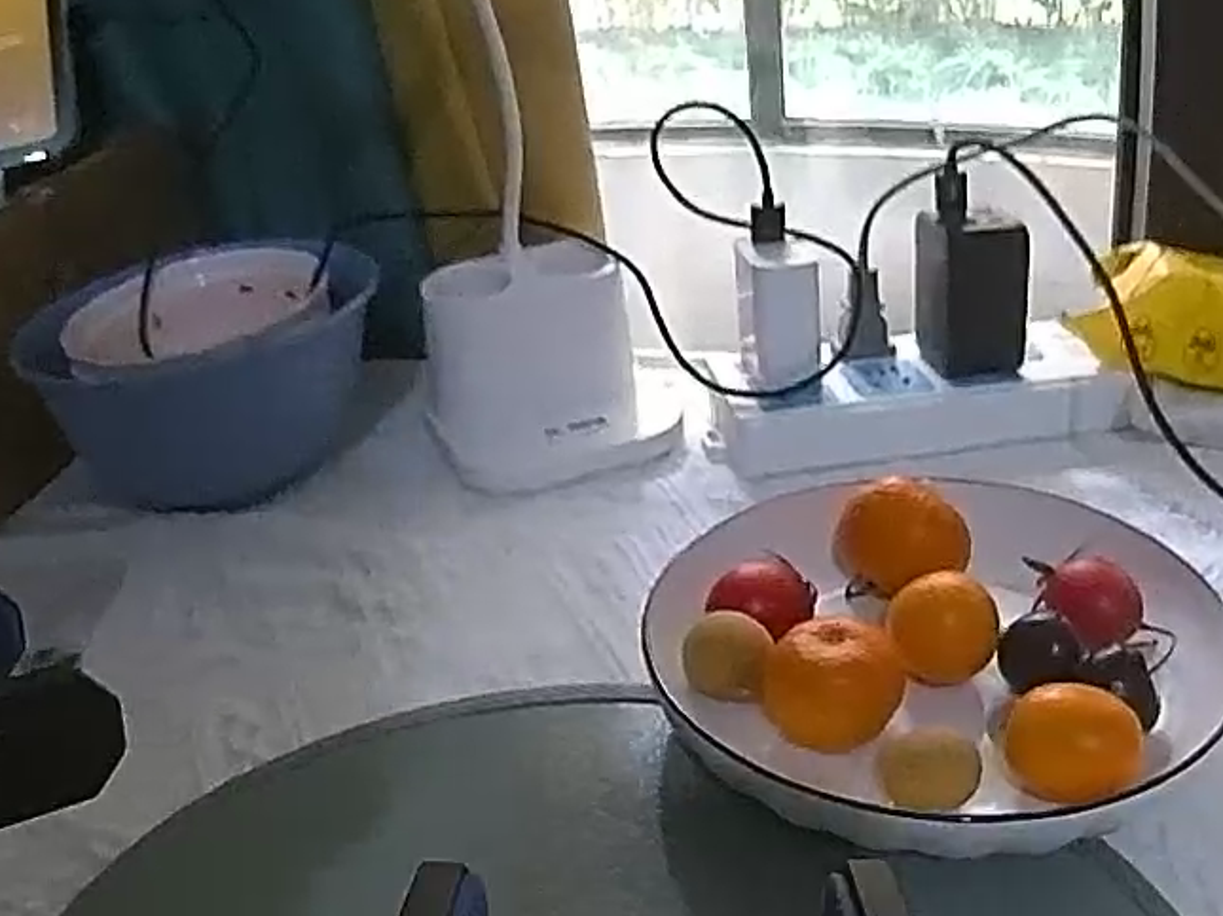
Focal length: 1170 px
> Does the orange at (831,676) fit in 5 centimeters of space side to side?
yes
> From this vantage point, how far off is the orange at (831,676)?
30.6 centimeters
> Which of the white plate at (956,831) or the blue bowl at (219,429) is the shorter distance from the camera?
the white plate
